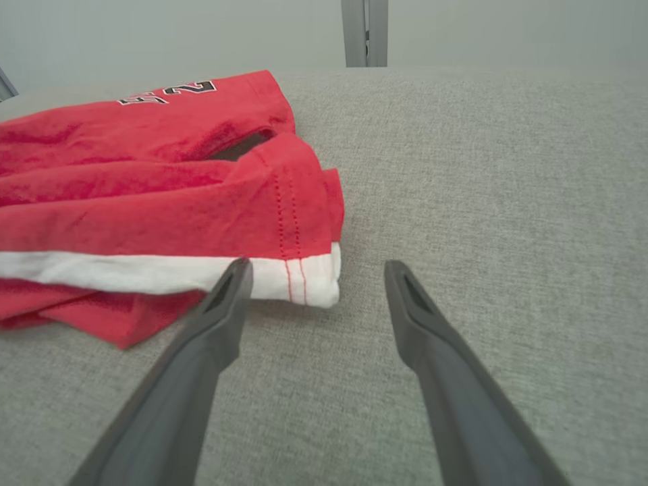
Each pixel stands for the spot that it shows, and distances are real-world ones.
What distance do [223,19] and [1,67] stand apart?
0.716 metres

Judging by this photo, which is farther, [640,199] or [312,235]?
[640,199]

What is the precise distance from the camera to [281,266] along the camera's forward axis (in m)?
0.114

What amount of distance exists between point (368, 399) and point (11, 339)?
163mm

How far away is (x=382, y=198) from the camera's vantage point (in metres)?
0.170

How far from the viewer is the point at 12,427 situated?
0.389ft

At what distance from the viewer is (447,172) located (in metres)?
0.178

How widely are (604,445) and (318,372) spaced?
0.086 m

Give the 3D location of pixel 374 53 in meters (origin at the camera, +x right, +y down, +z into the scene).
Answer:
(0.088, -0.330, 0.581)

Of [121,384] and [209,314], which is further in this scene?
[121,384]

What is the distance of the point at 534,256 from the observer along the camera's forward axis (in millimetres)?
138

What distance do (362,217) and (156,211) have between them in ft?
0.301

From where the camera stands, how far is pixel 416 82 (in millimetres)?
268

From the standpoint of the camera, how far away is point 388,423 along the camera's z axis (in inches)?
4.14

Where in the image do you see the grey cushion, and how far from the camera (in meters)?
(515, 202), 0.159 meters

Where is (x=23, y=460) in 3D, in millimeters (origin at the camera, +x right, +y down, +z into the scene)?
(-109, 79, 111)

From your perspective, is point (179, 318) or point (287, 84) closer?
point (179, 318)

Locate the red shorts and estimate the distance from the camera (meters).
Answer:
(131, 196), 0.119 meters

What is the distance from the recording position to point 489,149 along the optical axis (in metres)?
0.189
